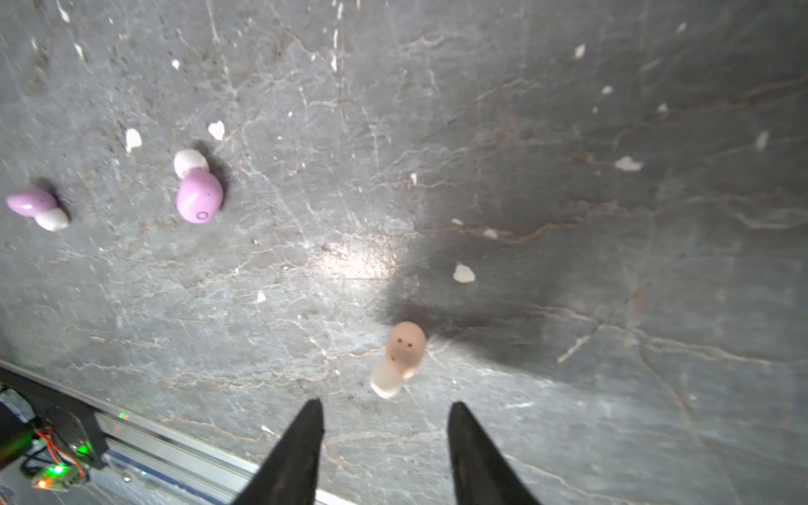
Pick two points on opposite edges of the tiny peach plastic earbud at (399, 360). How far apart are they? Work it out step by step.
True size ≈ 1.3 cm
Edge pixels: (385, 354), (417, 369)
Size in pixels = sqrt((417 - 385)^2 + (369 - 354)^2) = 35 px
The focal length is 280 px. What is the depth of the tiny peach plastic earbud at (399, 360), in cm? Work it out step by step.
Depth = focal length * true size / size in pixels = 280 * 1.3 / 35 = 10.4 cm
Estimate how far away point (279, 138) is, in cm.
10.9
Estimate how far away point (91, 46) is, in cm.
12.1
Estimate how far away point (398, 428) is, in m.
0.141
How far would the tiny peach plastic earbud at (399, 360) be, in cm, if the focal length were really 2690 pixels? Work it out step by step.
Depth = focal length * true size / size in pixels = 2690 * 1.3 / 35 = 99.9 cm
